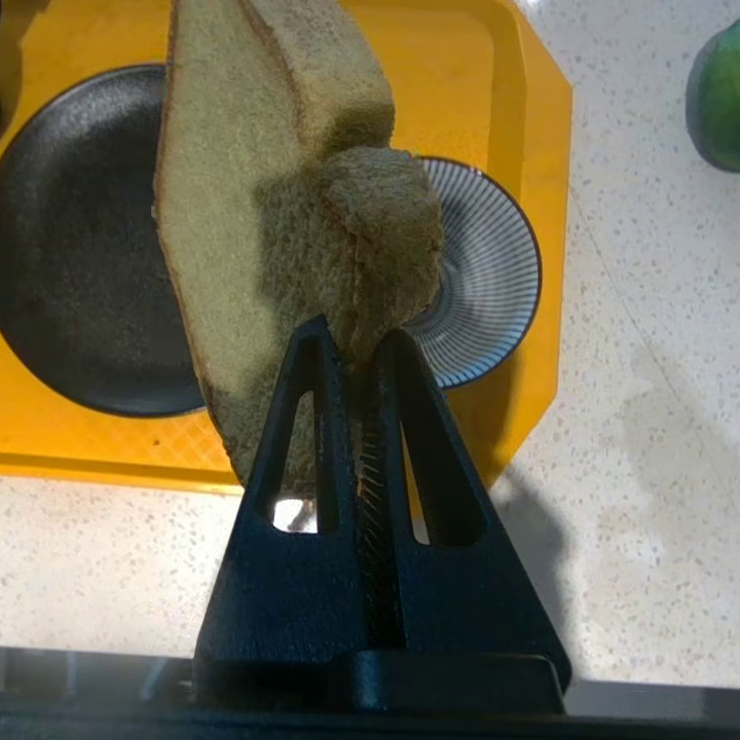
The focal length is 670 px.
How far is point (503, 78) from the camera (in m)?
0.385
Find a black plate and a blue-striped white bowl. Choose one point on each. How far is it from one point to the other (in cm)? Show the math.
Black plate: at (74, 273), depth ≈ 38.7 cm
Blue-striped white bowl: at (472, 325), depth ≈ 36.0 cm
Offset across the image ≈ 22.6 cm
Depth offset = 38.7 - 36.0 = 2.7 cm
Distance = sqrt(offset across the image^2 + depth offset^2) = sqrt(22.6^2 + 2.7^2) = 22.8 cm
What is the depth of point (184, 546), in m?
0.386
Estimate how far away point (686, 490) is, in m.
0.374
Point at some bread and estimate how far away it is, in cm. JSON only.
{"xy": [294, 204], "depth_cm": 13.4}
